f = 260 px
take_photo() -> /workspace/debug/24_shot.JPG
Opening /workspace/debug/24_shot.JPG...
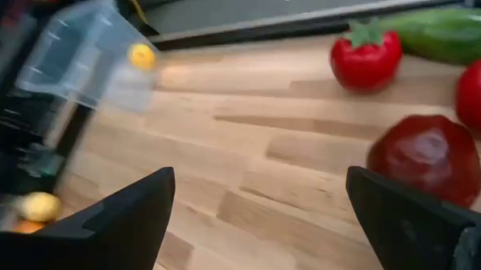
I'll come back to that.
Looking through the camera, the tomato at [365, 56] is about 0.249 m away.
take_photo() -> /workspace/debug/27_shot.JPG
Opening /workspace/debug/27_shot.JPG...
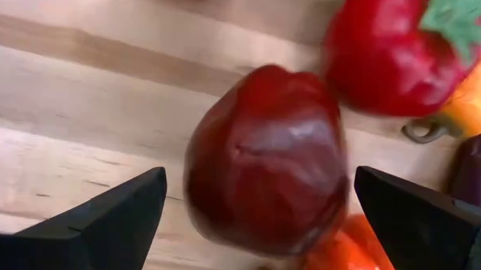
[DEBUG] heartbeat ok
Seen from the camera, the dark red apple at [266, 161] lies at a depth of 0.089 m.
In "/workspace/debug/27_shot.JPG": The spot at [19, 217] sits 0.143 m from the camera.
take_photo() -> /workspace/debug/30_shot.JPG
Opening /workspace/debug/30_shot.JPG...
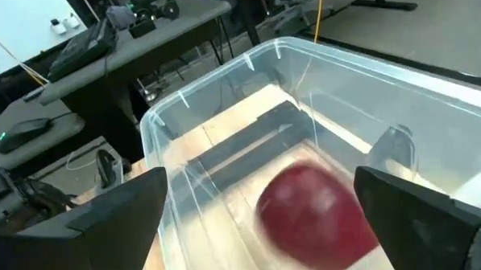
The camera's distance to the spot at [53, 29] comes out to 2.251 m.
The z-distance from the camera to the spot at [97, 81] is 0.553 m.
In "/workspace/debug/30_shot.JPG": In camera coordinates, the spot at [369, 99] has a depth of 0.213 m.
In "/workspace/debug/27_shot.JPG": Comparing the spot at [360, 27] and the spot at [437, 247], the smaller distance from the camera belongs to the spot at [437, 247].
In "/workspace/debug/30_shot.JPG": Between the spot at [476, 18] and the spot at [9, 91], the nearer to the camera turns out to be the spot at [476, 18].
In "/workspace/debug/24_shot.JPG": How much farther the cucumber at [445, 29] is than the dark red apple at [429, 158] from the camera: 0.057 m.
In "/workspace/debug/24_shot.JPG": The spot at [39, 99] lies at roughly 0.871 m from the camera.
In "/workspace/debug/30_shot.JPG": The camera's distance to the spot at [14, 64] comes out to 2.235 m.
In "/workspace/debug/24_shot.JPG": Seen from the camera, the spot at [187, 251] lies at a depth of 0.348 m.
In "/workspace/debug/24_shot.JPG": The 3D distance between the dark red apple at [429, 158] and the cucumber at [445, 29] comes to 0.139 m.
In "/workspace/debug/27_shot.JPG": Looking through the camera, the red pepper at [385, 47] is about 0.114 m away.
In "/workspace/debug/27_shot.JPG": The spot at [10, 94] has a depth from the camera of 0.140 m.
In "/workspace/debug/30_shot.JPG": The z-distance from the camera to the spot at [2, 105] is 2.333 m.
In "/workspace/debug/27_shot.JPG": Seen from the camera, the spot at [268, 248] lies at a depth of 0.095 m.
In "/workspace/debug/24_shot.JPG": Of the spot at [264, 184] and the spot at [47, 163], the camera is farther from the spot at [47, 163].
